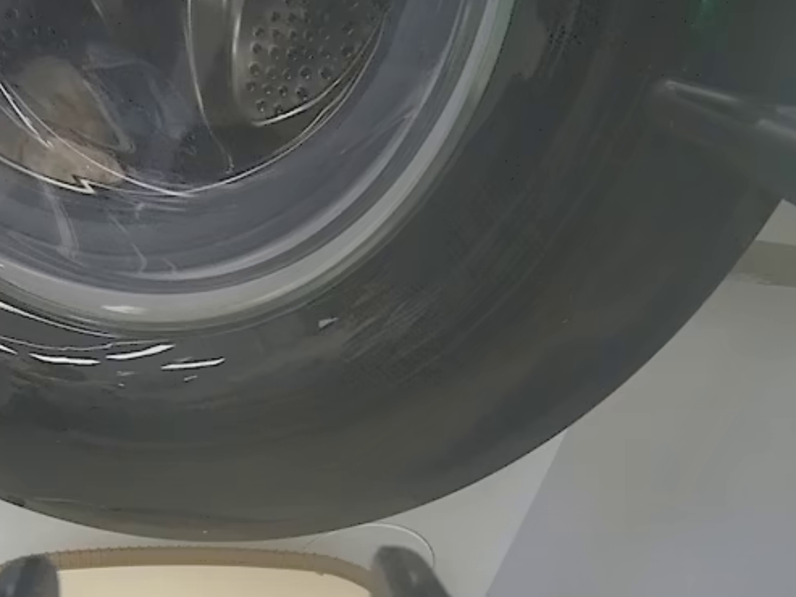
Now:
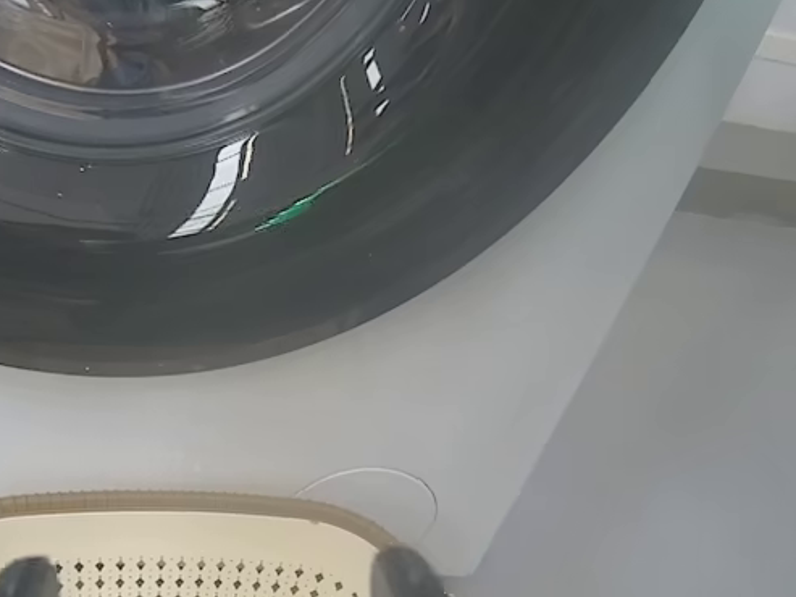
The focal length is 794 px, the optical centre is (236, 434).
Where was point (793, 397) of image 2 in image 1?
[794, 439]
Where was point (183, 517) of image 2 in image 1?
[197, 570]
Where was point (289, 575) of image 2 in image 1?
out of view
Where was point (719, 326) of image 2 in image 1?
[721, 370]
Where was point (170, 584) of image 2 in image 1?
out of view
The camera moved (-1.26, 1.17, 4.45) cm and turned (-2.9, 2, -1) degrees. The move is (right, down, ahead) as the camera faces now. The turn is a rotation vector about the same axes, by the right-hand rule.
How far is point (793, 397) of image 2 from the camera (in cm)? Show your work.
In image 1: (794, 439)
Lens distortion: too large to triangulate
Depth by eye ≈ 85.6 cm
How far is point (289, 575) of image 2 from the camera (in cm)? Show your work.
In image 1: out of view, so can't triangulate
Depth by eye ≈ 47.4 cm
